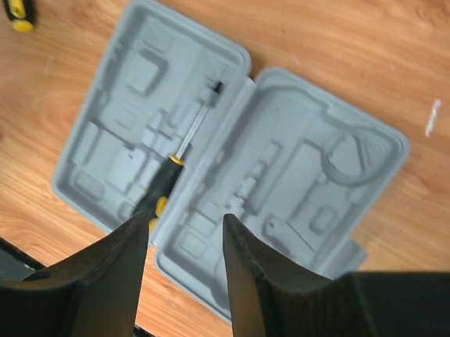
- How far forward, along the gripper's axis, is the tool case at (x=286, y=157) from the tips of the jaws?
A) 43 millimetres
B) 20 millimetres
C) 94 millimetres
D) 205 millimetres
- C
- So is the tool case left of the fingers, or right of them?
A) left
B) right
- B
- How far ahead of the fingertips is the screwdriver at (x=151, y=203), measured along the gripper's pointing direction?
A) 8 millimetres
B) 16 millimetres
C) 35 millimetres
D) 76 millimetres
- D
